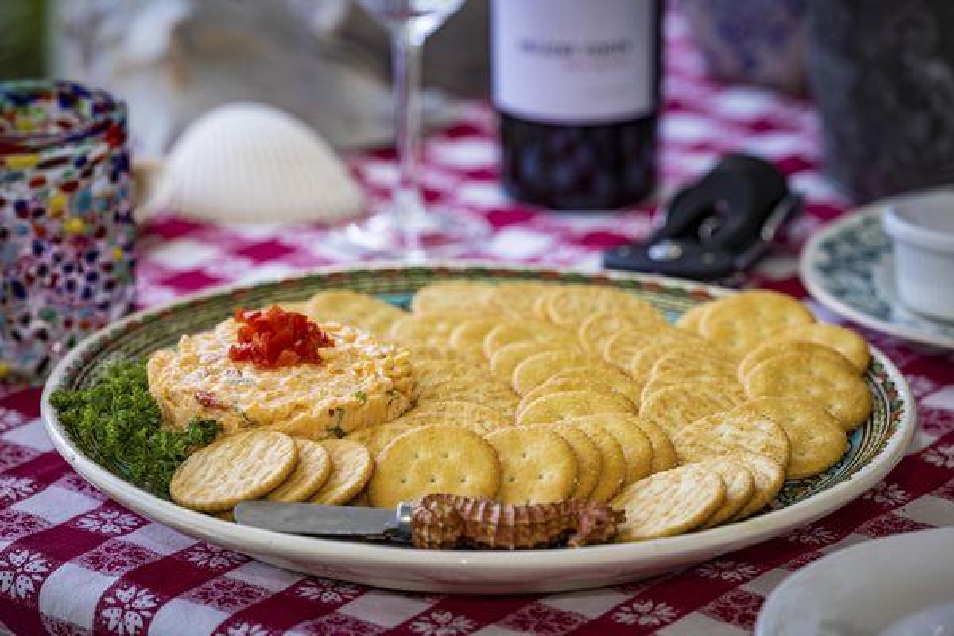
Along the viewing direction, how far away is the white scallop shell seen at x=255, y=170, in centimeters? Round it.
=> 137 cm
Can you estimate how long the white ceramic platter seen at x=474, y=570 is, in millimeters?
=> 308 mm
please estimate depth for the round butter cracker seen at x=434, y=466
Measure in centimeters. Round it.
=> 89 cm
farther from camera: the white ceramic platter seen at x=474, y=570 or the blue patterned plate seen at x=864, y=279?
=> the blue patterned plate
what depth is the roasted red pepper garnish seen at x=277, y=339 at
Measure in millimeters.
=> 953 mm
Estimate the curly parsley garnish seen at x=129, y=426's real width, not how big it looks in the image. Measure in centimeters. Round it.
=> 6 cm
